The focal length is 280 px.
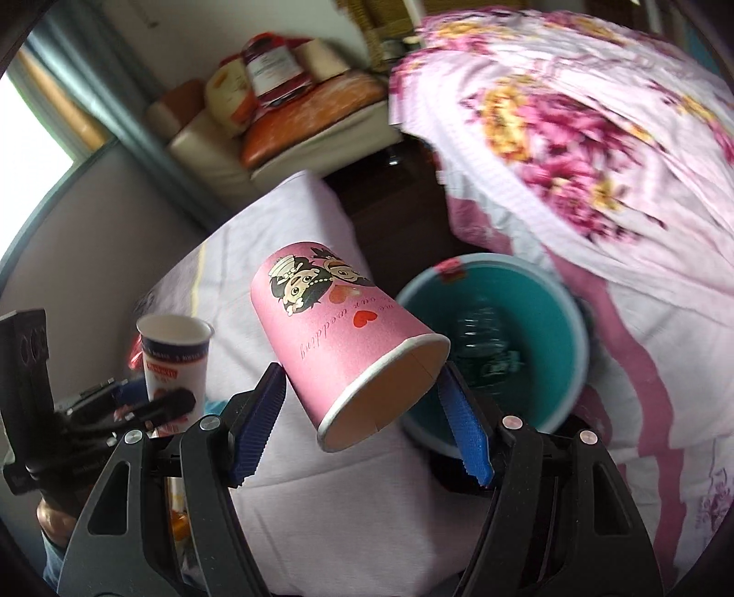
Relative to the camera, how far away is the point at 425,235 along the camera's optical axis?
0.997m

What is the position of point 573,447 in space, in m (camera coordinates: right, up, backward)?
(0.064, -0.046, -0.059)

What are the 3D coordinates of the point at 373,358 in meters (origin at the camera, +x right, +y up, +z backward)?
(0.003, -0.019, -0.083)

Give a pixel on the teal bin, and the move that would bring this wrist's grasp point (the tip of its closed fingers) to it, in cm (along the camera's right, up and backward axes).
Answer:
[569,322], offset (22.7, 0.8, -12.1)

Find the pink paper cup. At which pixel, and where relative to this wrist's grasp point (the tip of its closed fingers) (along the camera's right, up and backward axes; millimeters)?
(349, 340), offset (-5, 22, 39)

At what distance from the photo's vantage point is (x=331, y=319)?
0.098 meters

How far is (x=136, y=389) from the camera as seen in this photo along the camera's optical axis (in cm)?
16.8

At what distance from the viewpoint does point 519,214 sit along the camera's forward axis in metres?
0.324

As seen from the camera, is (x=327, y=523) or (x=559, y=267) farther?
(x=559, y=267)

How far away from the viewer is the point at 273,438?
0.253 meters

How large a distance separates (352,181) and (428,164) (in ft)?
1.224

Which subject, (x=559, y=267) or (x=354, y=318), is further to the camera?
(x=559, y=267)

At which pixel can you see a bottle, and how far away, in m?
(482, 340), 0.382 m

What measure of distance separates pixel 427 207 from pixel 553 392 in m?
0.903

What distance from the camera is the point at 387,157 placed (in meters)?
1.237

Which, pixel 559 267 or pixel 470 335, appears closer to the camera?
pixel 559 267

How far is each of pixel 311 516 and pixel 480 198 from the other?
0.584 m

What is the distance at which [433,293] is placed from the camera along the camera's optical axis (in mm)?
354

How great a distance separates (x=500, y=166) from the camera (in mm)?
336

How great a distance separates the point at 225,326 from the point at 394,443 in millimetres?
278
